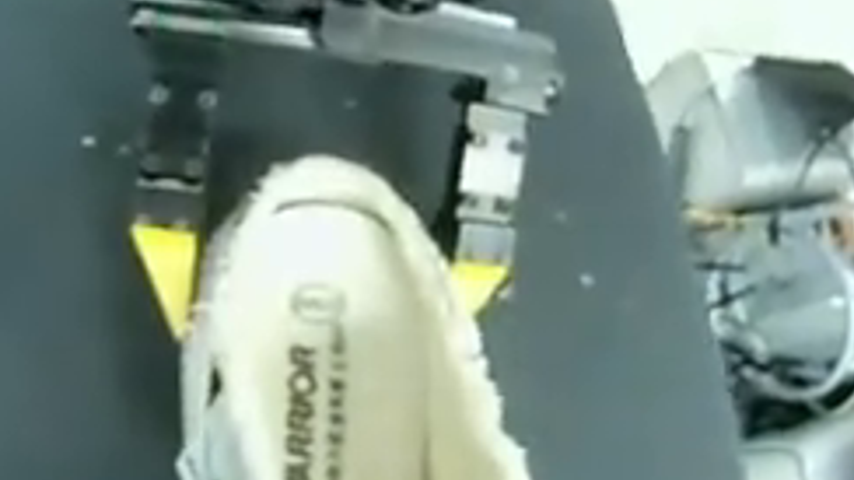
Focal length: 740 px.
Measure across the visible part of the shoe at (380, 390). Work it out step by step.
Actual span ≈ 8.6 cm
Edge pixels: (183, 390), (495, 390)
Apparent span = 495 - 183 = 312 px
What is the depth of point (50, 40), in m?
0.26
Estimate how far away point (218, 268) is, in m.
0.21
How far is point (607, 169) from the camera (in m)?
0.32
